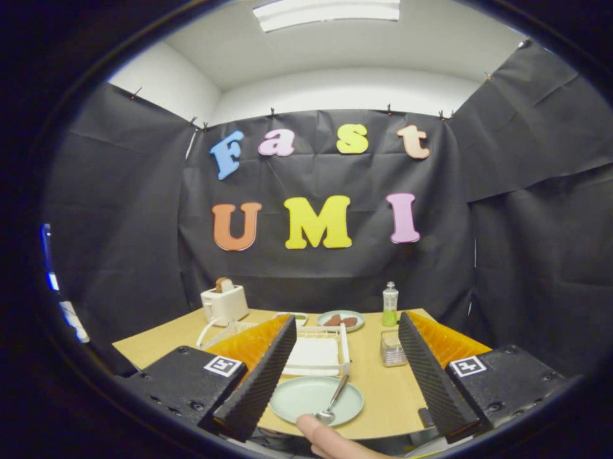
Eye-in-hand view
[request] the depth at pixel 175,240 (m)?
[reply] Roughly 1.105 m.
[request] Please tell me the depth of the basket at 392,349 as seen from the camera. Use m.
[reply] 0.408 m, roughly.
[request] how far away is pixel 398,254 from the camera in this shot
Use m.
[reply] Maybe 0.984 m.
[request] hey which is further back, pixel 274,96 or pixel 407,285
[reply] That would be pixel 274,96.
[request] Not the pixel distance, the real one: how far is pixel 347,320 from pixel 274,96 (m)?
[reply] I'd say 1.779 m.
[request] In this picture, how far from the camera is pixel 262,174 (m)?
[reply] Depth: 1.143 m.
[request] Give the depth of pixel 347,320 relative to the camera. Use m.
[reply] Pixel 347,320 sits about 0.738 m away.
[request] How far back from the lens is pixel 499,128 (m)?
[reply] Maybe 0.520 m.
